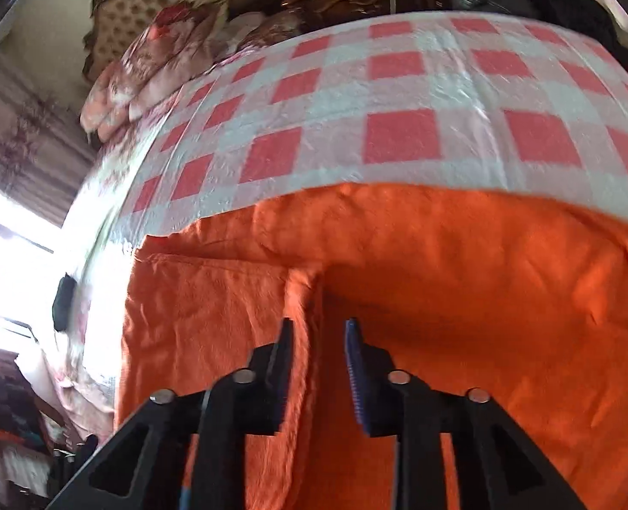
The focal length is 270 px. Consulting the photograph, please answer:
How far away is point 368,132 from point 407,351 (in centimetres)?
15.7

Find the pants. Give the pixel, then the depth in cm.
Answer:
(466, 299), 10.9 cm

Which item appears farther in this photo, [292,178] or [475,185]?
[292,178]

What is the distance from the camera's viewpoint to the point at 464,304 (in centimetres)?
10.9

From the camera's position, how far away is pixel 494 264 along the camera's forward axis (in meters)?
0.104

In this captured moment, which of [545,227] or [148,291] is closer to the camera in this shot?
[545,227]

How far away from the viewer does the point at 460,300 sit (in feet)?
0.362

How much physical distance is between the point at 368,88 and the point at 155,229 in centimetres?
27.1

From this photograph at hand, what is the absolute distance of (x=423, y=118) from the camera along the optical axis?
17.0 centimetres

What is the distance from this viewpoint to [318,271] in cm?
14.2

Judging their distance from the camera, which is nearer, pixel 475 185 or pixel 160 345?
pixel 475 185

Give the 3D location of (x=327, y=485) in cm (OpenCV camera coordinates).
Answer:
(0.7, 12.6, 10.6)

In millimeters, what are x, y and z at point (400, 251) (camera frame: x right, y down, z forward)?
(44, -2, 131)

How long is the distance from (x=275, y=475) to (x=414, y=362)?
0.107 m

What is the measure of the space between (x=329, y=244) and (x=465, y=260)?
0.241 ft

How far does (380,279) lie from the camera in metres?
0.132

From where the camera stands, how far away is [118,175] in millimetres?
823

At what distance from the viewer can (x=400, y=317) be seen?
12.3 cm
